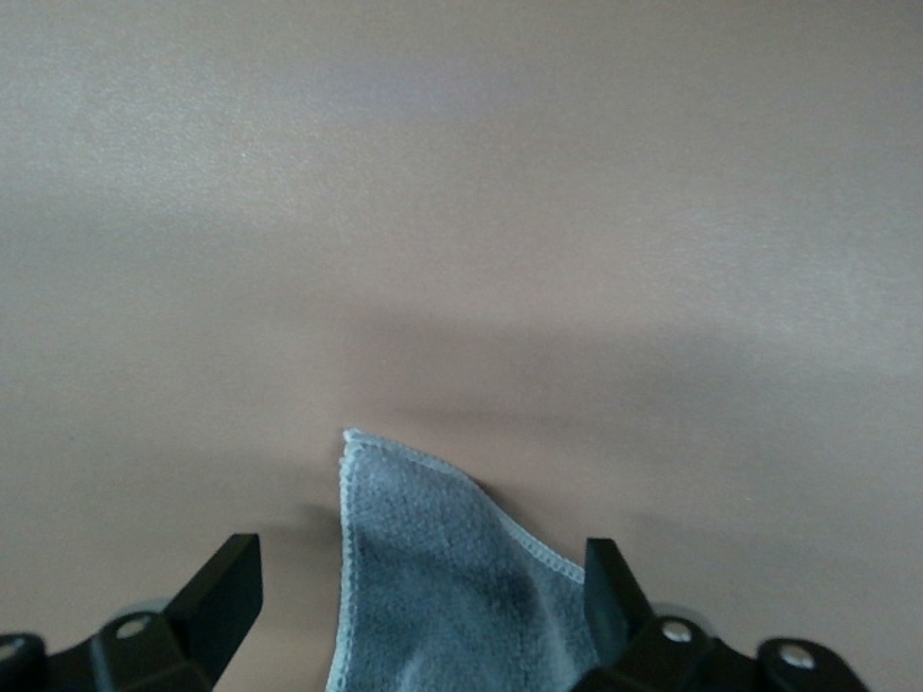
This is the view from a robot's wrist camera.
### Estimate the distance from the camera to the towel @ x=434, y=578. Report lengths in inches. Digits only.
6.8

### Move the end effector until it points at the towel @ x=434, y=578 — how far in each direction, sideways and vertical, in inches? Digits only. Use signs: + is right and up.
(+0.1, -0.5)

